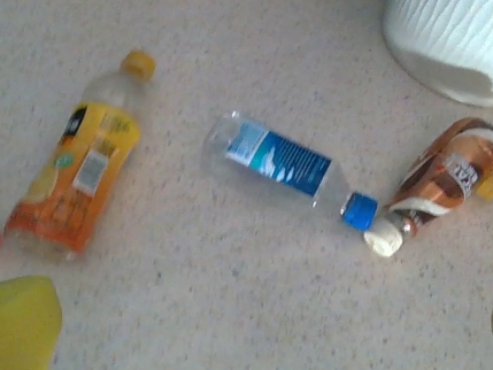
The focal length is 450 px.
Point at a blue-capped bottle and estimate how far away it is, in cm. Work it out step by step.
Location: (261, 160)
Edges: (210, 134), (372, 217)
Span in pixels = sqrt((372 - 210)**2 + (217 - 134)**2) = 182 px
Actual span ~ 16.2 cm
Depth = focal length * actual span / span in pixels = 450 * 16.2 / 182 = 40.1 cm
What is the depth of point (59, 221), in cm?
33.2
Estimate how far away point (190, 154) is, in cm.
44.1
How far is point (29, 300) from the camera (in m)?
0.084
